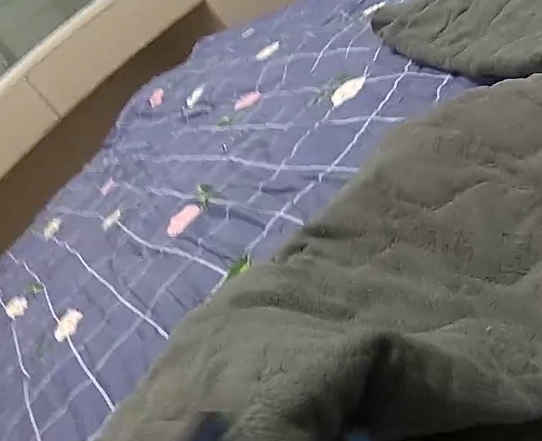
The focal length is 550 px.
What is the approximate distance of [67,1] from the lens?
2.303m

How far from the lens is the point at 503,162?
0.236 m

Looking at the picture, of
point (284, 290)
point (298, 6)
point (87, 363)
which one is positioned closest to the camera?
point (284, 290)

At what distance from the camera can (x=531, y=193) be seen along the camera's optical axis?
21.5 centimetres

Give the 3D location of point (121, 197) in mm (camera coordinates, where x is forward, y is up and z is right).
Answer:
(816, 38, -227)

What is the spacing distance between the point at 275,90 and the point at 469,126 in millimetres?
513

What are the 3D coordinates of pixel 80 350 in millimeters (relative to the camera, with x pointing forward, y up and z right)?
(484, -118, -180)

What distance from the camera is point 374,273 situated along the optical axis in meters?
0.211

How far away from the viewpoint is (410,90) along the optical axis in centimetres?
47.9

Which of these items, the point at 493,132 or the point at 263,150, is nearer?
the point at 493,132

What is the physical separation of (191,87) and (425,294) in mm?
959

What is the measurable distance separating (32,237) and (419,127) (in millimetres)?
962

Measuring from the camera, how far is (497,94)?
272mm

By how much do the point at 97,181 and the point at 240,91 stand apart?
356 millimetres

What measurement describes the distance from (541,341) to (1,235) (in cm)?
181.8

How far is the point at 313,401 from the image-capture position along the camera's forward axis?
0.436 ft

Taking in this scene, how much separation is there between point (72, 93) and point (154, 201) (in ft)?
3.791

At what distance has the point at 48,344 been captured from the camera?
549mm

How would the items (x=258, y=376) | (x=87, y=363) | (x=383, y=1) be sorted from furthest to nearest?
(x=383, y=1)
(x=87, y=363)
(x=258, y=376)

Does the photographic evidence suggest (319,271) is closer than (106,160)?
Yes

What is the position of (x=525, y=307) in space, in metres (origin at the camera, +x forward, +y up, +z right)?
(0.175, -0.028, 0.088)

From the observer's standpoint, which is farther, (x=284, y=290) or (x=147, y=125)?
(x=147, y=125)

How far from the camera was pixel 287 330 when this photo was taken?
0.575ft
